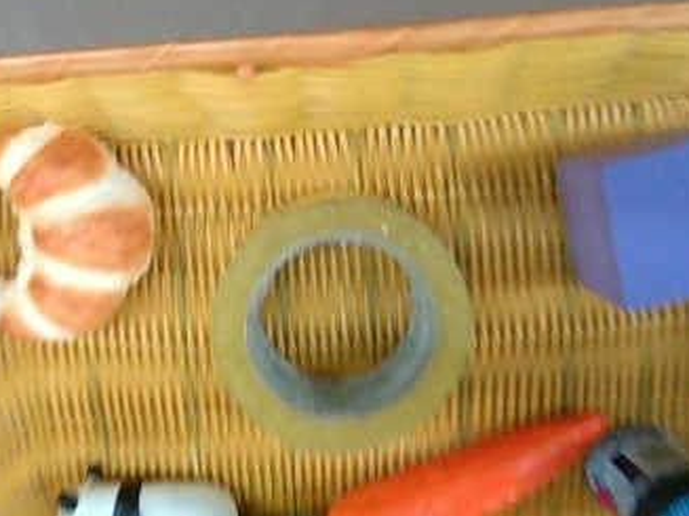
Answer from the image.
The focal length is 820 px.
(1) Verify: the surface at <241, 449> has smaller depth from the camera than the surface at <572, 41>. (yes/no)
Solution: no
(2) What is the Euclidean distance between the surface at <241, 449> and the surface at <510, 245>? A rough figure will do.
Solution: 17 cm
(3) Find the depth of the surface at <449, 443>. A rough figure will do.
Solution: 41 cm
(4) Between the surface at <277, 110> and the surface at <449, 76>, how far is it? A rough figure will do.
Solution: 7 cm
